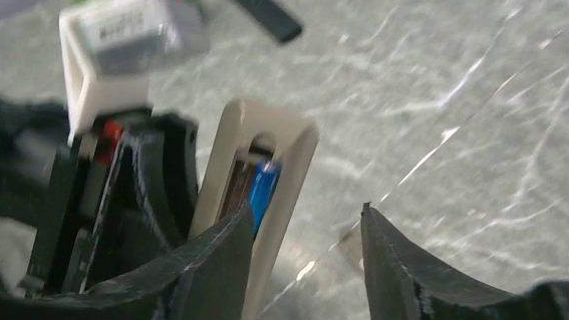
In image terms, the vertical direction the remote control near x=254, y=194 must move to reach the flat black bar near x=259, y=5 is up.
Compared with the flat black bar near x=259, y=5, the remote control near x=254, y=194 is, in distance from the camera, closer.
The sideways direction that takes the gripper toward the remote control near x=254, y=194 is left.
